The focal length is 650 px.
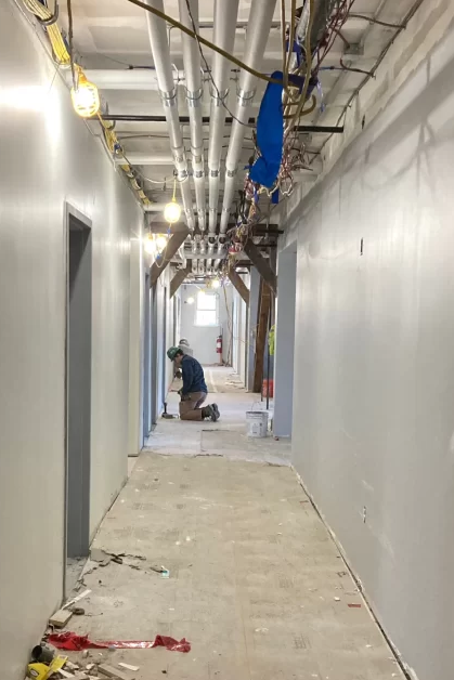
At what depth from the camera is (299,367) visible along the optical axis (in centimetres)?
624

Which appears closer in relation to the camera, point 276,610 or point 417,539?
point 417,539

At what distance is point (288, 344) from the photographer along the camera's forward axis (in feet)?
27.3

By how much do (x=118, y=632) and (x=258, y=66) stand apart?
8.60ft

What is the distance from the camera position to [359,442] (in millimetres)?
3668

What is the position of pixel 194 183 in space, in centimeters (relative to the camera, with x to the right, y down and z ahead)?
(-28, -134, 556)

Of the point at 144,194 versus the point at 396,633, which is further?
the point at 144,194

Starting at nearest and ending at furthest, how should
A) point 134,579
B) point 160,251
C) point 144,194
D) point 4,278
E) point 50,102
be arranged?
point 4,278
point 50,102
point 134,579
point 144,194
point 160,251

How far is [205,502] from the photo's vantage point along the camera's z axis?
17.2 feet

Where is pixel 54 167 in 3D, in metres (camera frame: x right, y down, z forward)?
(-0.76, -0.77, 2.91)

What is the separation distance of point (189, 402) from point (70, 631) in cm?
675

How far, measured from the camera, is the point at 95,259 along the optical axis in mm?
4020

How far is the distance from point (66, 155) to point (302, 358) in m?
3.42

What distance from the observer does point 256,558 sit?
403cm

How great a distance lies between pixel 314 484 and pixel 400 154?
10.0 ft

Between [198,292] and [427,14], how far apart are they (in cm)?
1894

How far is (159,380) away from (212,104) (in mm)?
6972

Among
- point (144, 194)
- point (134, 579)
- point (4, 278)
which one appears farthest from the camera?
point (144, 194)

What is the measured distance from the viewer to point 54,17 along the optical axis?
251cm

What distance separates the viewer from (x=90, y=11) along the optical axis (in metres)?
3.12

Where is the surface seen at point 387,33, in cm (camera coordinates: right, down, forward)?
(79, -150, 314)

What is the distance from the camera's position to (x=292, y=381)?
8330 millimetres

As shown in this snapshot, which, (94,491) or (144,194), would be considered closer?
(94,491)
